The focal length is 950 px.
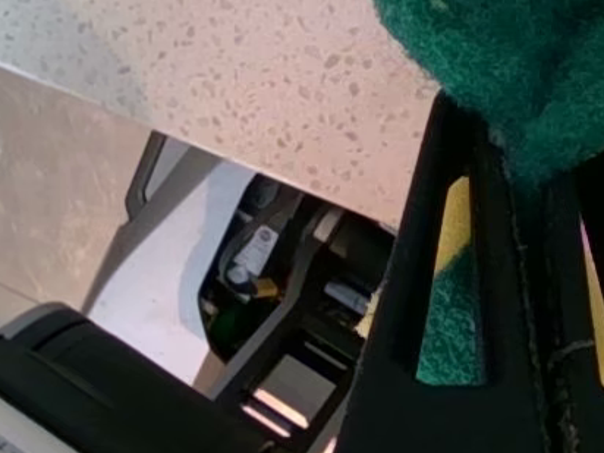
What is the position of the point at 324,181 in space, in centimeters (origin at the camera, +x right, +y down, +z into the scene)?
(0.8, -1.5, 30.8)

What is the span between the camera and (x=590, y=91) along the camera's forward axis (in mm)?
97

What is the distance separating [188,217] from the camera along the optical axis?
1.135 metres

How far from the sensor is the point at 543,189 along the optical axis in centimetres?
10.0

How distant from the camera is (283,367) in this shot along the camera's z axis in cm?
105.6

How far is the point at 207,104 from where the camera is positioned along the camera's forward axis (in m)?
0.316

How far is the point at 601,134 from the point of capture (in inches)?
3.83

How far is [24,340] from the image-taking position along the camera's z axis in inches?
20.29

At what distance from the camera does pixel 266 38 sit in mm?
299

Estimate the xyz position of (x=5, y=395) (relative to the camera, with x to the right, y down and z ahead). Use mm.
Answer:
(-128, 72, 441)

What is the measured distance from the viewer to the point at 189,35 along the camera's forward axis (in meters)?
0.311
